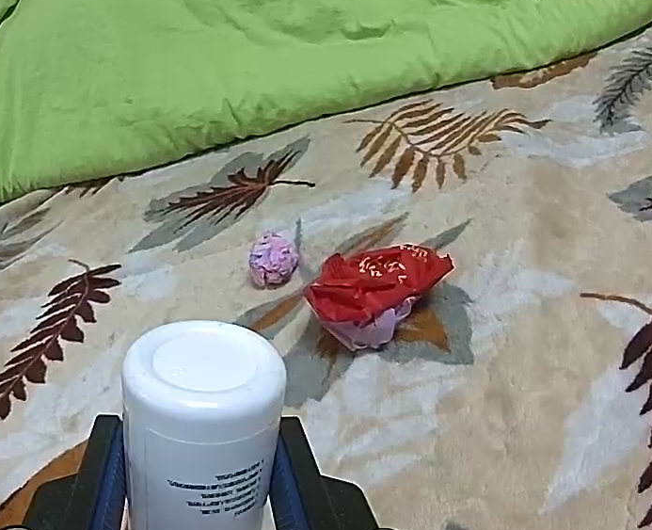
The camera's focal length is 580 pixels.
Report the depth value at point 253,442.
10 cm.

I need to know which of point 613,84 and point 246,477 is farther from the camera.
Point 613,84.

How far are point 36,107 and point 107,509 from each other?
56 cm.

From where this photo was taken, how far away is point 36,107?
54 cm.

ok so point 238,162 and point 107,509, which one is further away from the camera in this shot
Point 238,162.

depth from camera for point 295,472
10 cm.

Point 246,477 from point 238,162, distance?
42 cm.

